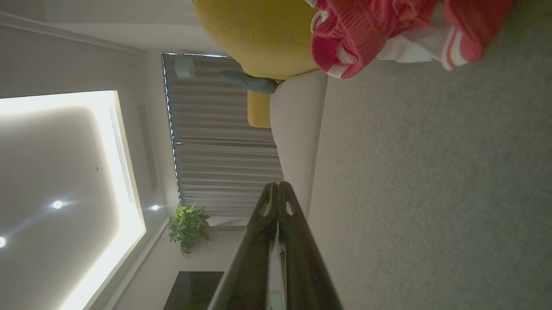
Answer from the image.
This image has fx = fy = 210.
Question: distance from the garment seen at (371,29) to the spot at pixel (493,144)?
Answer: 0.094 metres.

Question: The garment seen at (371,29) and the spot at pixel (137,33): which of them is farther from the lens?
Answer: The spot at pixel (137,33).

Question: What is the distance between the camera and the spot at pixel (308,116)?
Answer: 0.653 metres.

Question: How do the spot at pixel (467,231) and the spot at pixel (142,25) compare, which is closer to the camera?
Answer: The spot at pixel (467,231).

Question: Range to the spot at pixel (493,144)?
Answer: 0.109 metres.

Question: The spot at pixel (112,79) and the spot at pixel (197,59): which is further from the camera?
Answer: The spot at pixel (197,59).

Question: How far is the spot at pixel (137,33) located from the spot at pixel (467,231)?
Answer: 2.632 metres.

